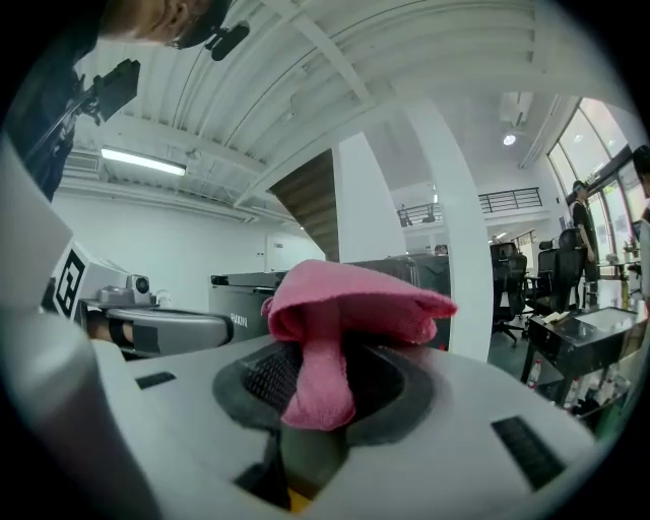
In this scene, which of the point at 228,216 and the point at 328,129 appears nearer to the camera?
the point at 328,129

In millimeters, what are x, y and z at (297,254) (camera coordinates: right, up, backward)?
(-769, 92, -4750)

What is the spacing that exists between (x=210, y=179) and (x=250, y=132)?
1.294 metres

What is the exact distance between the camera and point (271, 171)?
1.949 m

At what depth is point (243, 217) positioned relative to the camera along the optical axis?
3273 mm

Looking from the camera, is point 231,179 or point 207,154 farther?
point 231,179

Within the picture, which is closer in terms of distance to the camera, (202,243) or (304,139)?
(304,139)

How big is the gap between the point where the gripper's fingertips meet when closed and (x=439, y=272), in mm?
1385

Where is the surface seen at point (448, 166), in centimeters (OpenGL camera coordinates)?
(78.2, 56.4, -70.0)

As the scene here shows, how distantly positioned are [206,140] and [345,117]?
174.5 cm

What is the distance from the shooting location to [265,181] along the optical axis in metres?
2.167

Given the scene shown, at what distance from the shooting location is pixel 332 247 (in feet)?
11.321

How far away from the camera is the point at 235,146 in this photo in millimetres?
1671

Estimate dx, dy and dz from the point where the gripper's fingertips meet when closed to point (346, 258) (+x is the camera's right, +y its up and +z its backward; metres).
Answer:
(0.240, 0.043, -1.294)

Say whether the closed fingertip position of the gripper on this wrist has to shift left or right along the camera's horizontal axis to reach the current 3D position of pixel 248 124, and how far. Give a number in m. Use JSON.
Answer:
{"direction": "left", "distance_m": 0.864}

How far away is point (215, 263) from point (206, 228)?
0.789 meters

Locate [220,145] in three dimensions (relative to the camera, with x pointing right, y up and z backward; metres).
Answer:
(-1.357, 1.508, -1.572)

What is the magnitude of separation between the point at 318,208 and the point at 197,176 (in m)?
2.223

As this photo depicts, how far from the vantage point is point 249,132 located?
149.9 cm

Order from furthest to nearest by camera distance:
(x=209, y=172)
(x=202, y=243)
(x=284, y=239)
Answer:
(x=284, y=239), (x=202, y=243), (x=209, y=172)

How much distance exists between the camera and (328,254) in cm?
369.4

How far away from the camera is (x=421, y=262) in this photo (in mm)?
1183

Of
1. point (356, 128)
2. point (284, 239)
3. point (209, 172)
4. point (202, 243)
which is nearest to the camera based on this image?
point (356, 128)

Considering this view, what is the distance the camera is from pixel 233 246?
3.243 m

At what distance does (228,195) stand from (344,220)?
8.898 feet

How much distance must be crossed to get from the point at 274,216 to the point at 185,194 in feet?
6.519
